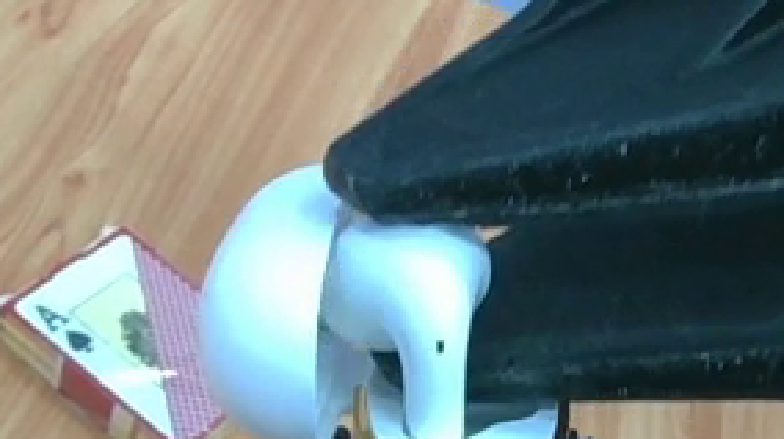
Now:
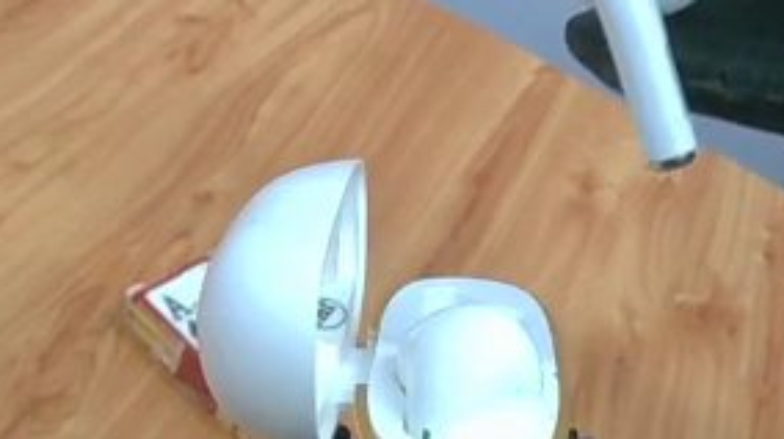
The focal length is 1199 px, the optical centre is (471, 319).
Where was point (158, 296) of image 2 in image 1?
[29, 306]
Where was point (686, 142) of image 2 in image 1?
moved
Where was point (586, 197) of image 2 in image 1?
hidden
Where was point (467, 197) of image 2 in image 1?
hidden
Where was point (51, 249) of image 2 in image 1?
out of view
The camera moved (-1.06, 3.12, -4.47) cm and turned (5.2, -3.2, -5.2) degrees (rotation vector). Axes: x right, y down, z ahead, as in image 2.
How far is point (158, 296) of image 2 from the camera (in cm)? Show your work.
Same point in image 1: (29, 306)
Lens distortion: small
With the camera's turn undone = (29, 306) rotated by (-5.2, 3.2, 5.2) degrees = (101, 378)
Parallax in y = 378 − 296 = 82 px
Pixels from centre = 378 − 319 = 59 px
Depth = (focal length × move down − pixels from centre × move ahead) / parallax = (1199 × 3.12 − 59 × (-4.47)) / 82 = (3740.88 − (-263.73)) / 82 = 4004.61 / 82 = 48.8 cm
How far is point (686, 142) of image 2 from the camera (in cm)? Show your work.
Same point in image 1: it moved, so can't triangulate
Estimated depth ≈ 12.7 cm
